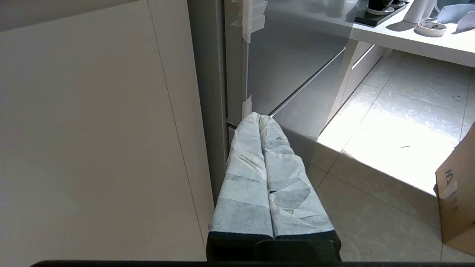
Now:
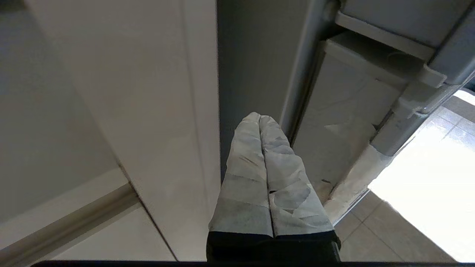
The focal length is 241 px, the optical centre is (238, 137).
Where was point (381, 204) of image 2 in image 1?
[340, 155]
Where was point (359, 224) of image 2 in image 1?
[325, 172]
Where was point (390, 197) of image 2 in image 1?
[347, 149]
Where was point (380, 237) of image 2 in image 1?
[344, 179]
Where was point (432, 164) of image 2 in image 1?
[375, 121]
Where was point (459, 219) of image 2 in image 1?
[400, 156]
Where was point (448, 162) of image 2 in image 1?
[386, 118]
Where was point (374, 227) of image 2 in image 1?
[337, 173]
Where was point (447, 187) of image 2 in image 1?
[388, 136]
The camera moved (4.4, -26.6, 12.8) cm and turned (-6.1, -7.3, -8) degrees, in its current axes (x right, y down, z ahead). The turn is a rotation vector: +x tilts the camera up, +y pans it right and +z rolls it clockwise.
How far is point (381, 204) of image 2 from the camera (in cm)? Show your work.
Same point in image 1: (340, 155)
Lens distortion: small
With the camera's turn undone = (340, 155) rotated by (6.1, 7.3, 8) degrees = (376, 147)
Shift in y = 147 − 204 = -57 px
Pixels from centre = 147 − 137 = 10 px
Depth = (focal length × move down − pixels from centre × move ahead) ÷ shift = (241 × (-26.6) − 10 × 12.8) ÷ (-57) = (-6410.6 − 128) ÷ (-57) = -6538.6 ÷ (-57) = 114.7 cm
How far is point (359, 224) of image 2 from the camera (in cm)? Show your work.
Same point in image 1: (325, 172)
Lens distortion: small
With the camera's turn undone = (325, 172) rotated by (6.1, 7.3, 8) degrees = (356, 162)
Shift in y = 162 − 224 = -62 px
Pixels from centre = 162 − 137 = 25 px
Depth = (focal length × move down − pixels from centre × move ahead) ÷ shift = (241 × (-26.6) − 25 × 12.8) ÷ (-62) = (-6410.6 − 320) ÷ (-62) = -6730.6 ÷ (-62) = 108.6 cm
